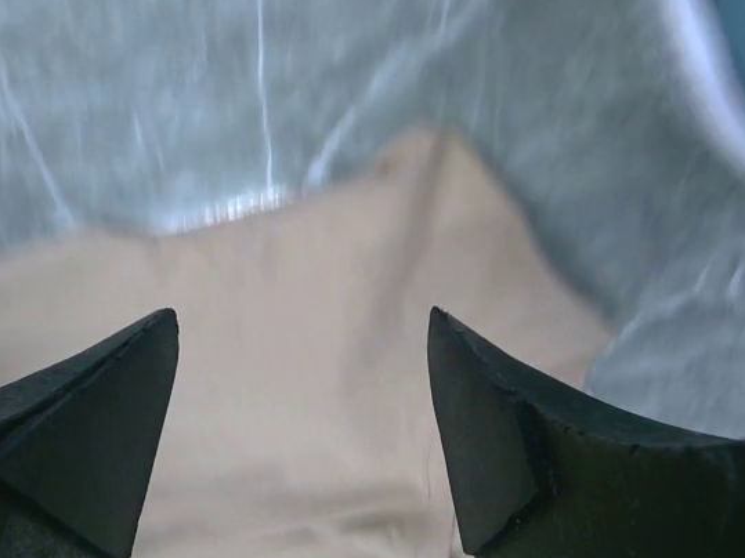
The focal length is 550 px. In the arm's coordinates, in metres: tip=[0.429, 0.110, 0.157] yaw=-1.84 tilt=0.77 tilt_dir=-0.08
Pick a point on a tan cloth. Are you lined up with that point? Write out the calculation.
Tan cloth: pixel (300, 474)
Spot straight below the gripper: (360, 257)
Error right in the picture: about -0.033 m
Error up in the picture: about -0.127 m
Picture right, in the arm's axes = (cos(yaw), sin(yaw)) = (cos(-1.84), sin(-1.84)) = (-0.266, -0.964)
Picture up, in the arm's axes = (-sin(yaw), cos(yaw)) = (0.964, -0.266)
Move = error right * picture right + error up * picture up = -0.033 * (-0.266, -0.964) + (-0.127) * (0.964, -0.266) = (-0.114, 0.066) m
Goal = tip + move = (0.429, 0.110) + (-0.114, 0.066) = (0.315, 0.176) m
Length of the move = sqrt((-0.114)^2 + 0.066^2) = 0.132 m
Lined up (within 0.02 m)? 0.132 >= 0.02, so no
